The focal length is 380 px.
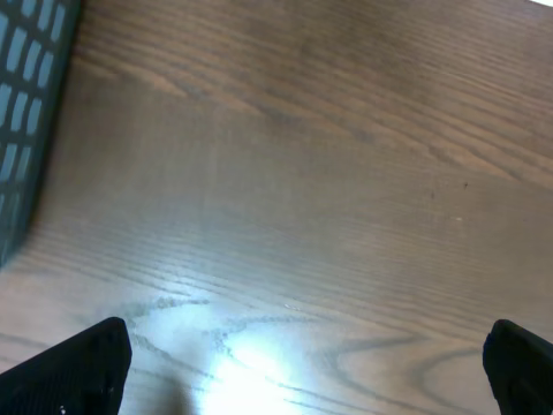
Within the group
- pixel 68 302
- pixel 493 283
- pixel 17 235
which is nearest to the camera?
pixel 17 235

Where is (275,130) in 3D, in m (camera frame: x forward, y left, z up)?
(0.360, 0.000, 0.073)

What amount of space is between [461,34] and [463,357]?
34.0 cm

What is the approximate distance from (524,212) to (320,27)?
288mm

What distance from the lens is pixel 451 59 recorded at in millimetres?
367

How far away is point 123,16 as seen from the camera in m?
0.346

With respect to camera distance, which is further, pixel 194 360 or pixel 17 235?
pixel 194 360

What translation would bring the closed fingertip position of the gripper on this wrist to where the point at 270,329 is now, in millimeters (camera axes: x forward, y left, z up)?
(275, 12, -86)

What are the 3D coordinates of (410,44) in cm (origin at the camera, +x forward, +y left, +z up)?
(36.4, -13.5, 16.3)

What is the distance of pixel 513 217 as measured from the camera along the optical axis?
381 millimetres

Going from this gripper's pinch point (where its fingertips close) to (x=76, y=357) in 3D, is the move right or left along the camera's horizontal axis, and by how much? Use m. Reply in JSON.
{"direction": "left", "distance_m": 0.048}

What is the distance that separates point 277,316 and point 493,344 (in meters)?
0.296

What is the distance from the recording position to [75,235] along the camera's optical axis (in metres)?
0.354

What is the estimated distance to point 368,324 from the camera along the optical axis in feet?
1.236

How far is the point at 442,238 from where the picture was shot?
0.377 meters

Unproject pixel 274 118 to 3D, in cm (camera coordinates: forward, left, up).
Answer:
(36.0, 0.1, 8.5)

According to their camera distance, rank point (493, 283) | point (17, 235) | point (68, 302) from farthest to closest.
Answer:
point (493, 283) → point (68, 302) → point (17, 235)

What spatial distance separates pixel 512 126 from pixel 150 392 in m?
0.454

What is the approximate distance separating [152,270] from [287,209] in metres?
0.139

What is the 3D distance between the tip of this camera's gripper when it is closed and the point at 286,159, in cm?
27.9

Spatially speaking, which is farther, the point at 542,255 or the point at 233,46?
the point at 542,255

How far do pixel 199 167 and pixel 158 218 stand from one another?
61 millimetres

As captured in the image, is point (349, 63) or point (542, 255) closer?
point (349, 63)

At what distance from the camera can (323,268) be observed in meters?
0.371

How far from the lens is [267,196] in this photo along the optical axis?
36.3 cm

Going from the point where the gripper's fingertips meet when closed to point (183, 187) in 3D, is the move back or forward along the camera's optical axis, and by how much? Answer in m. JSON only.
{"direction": "forward", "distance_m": 0.263}

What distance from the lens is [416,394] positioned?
1.261ft
